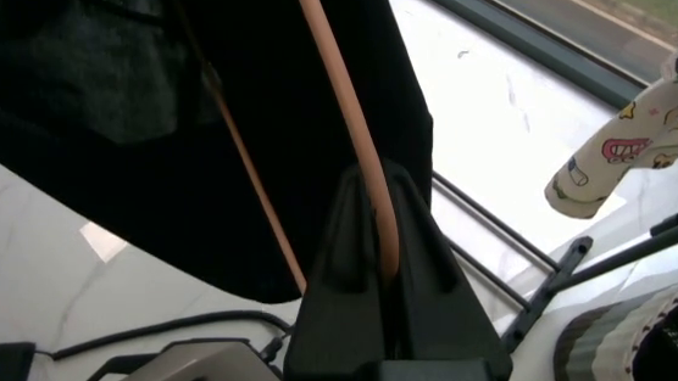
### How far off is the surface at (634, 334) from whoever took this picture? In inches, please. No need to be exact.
Roughly 23 in from the viewpoint.

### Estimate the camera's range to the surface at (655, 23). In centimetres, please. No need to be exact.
That's 104 cm.

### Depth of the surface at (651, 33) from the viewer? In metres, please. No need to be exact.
About 1.06 m.

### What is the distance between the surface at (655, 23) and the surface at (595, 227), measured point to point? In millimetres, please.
It's about 575 mm.

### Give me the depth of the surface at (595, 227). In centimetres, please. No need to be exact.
103 cm.

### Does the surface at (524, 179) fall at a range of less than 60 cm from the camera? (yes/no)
no

